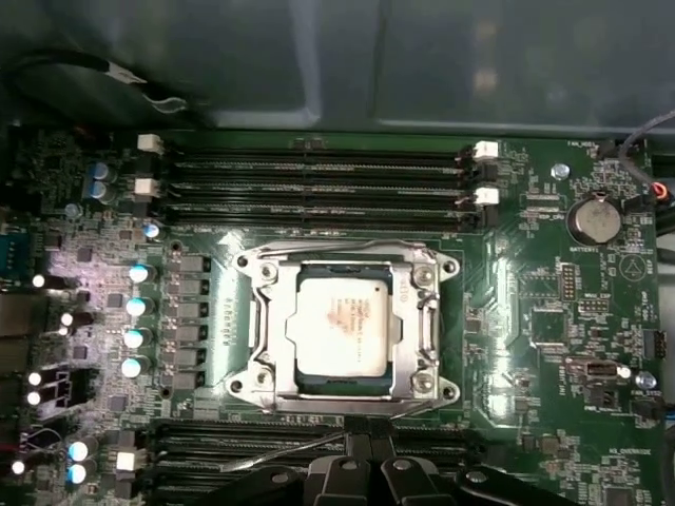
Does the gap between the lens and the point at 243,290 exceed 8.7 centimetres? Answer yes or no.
yes
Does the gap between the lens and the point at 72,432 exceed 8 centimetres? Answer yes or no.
yes
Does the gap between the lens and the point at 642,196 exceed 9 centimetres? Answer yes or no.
yes
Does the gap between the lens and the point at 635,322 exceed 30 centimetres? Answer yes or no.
no
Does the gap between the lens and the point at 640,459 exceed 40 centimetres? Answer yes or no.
no
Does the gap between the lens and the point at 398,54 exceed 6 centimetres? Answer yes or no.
yes
